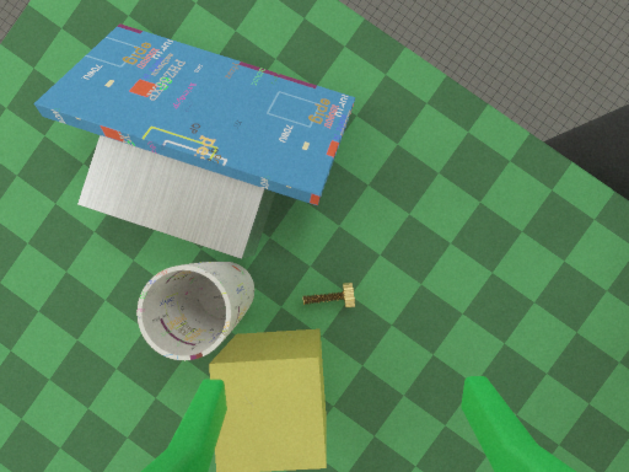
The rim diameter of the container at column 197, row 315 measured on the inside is 4 cm.
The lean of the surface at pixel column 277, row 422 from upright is 90 degrees.
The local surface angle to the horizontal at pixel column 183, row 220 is 0 degrees.
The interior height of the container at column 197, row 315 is 6 cm.
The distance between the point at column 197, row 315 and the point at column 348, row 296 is 9 cm.
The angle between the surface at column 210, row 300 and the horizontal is 0 degrees.
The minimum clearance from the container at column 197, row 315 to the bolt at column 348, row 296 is 3 cm.
